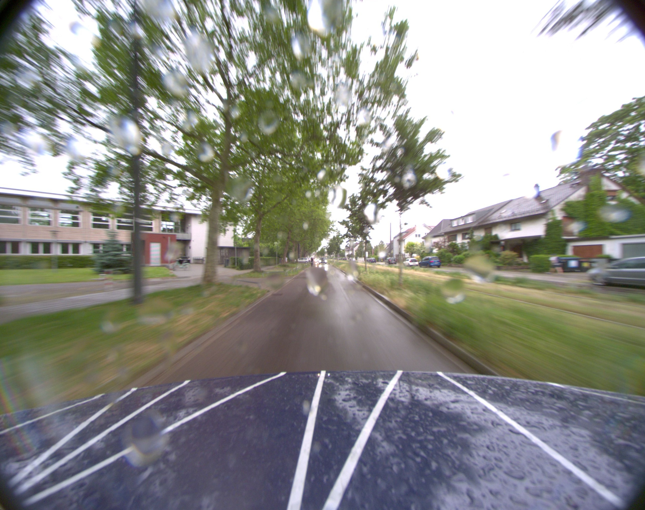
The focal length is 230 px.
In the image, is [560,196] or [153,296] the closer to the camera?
[153,296]

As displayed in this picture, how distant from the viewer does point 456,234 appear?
4191 cm

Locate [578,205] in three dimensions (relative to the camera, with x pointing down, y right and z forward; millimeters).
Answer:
(-5613, 27402, 24317)

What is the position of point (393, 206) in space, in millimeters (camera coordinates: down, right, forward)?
(-2351, 3189, 10364)

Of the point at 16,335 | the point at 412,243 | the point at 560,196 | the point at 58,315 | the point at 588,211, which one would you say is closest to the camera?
the point at 16,335

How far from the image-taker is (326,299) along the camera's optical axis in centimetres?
910

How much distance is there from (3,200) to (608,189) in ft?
224

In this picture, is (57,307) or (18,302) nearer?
(57,307)

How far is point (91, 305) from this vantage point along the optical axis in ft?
25.1

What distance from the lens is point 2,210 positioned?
24718 millimetres

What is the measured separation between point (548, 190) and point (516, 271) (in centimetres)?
1428

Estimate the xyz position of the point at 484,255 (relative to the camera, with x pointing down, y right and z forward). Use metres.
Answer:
(-0.30, 21.79, 30.64)

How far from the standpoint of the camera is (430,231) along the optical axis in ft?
219

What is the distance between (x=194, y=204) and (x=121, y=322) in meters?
15.1

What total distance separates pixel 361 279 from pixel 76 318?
1110 centimetres

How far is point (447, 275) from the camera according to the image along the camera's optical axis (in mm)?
19765

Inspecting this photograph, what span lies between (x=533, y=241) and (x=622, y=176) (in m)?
19.9

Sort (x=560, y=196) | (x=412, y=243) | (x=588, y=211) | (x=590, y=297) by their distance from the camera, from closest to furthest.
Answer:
(x=590, y=297) → (x=588, y=211) → (x=560, y=196) → (x=412, y=243)

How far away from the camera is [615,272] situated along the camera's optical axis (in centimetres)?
1196

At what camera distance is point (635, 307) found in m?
7.50

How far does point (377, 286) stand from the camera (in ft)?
32.7

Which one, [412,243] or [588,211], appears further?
[412,243]

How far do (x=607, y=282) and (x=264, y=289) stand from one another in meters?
18.5
